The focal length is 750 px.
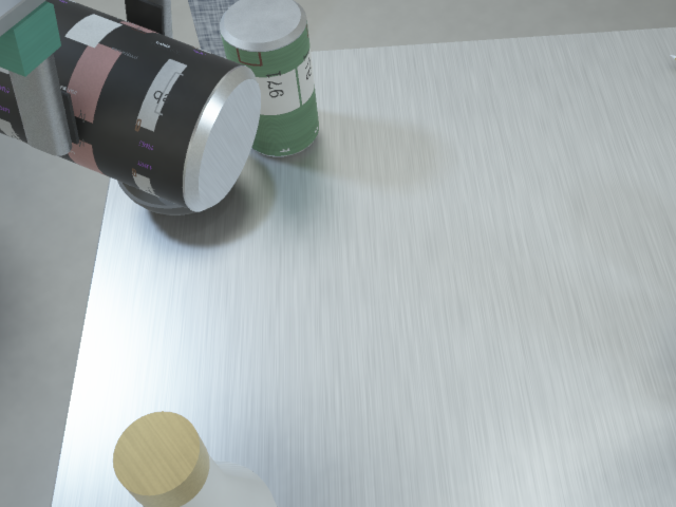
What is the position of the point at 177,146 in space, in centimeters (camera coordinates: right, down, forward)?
(-6.3, -4.2, 29.6)

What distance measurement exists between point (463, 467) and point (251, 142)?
26.1 centimetres

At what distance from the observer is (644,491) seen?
1.532 feet

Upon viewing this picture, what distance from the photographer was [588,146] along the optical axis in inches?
24.97

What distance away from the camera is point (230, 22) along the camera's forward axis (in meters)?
0.564

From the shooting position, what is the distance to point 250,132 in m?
0.345

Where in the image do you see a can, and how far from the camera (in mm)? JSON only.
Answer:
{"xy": [128, 105], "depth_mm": 298}

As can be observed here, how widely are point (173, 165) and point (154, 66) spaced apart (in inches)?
1.59

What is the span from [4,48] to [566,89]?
536mm

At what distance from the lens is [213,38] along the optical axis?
1803 millimetres

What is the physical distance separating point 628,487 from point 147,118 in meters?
0.369

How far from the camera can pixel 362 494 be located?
0.478m

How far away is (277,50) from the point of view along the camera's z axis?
552 mm

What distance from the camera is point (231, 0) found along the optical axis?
5.635ft

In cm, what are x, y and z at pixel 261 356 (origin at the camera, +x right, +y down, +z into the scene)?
(-5.5, 7.4, 53.9)
